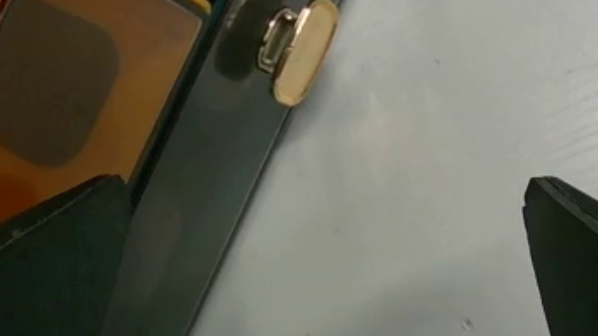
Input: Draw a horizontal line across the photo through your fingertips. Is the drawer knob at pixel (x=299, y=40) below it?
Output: No
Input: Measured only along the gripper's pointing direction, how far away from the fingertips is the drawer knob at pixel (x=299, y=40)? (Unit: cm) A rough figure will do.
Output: 7 cm
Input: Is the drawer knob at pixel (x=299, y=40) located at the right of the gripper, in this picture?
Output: No
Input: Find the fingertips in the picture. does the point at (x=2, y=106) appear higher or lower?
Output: Higher
